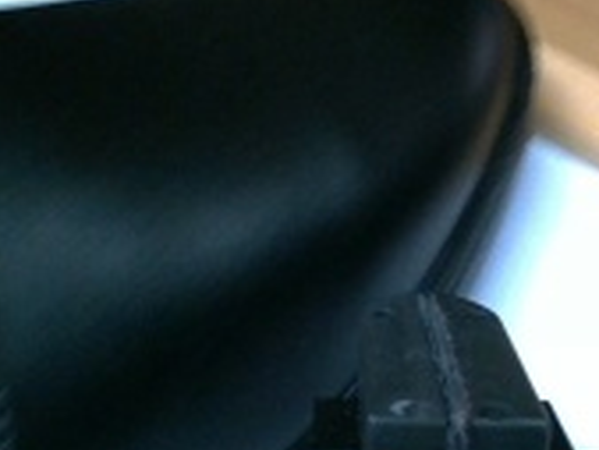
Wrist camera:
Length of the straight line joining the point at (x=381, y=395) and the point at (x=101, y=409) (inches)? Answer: 2.4 inches
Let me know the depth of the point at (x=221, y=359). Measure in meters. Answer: 0.134 meters
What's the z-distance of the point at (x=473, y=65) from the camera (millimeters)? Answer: 182 millimeters
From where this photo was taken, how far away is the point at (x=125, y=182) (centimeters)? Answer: 15.3 centimeters
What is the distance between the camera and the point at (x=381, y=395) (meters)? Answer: 0.077 meters
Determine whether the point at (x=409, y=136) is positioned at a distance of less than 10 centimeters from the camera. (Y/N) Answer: N
